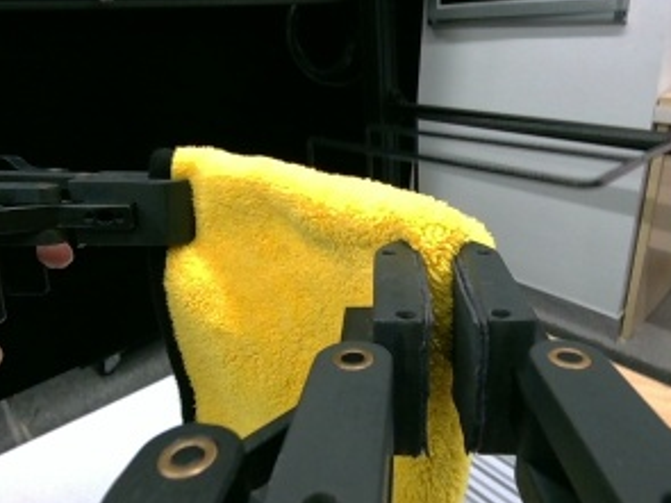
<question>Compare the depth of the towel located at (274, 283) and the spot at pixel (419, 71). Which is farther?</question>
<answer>The spot at pixel (419, 71).</answer>
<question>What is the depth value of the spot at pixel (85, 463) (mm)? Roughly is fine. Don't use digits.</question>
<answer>Four hundred forty-three millimetres.</answer>
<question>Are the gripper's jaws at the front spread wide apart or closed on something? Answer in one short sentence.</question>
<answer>The jaws are closed on something.</answer>
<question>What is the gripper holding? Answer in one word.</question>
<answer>Towel</answer>
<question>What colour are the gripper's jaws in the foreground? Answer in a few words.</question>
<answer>Black or dark grey</answer>
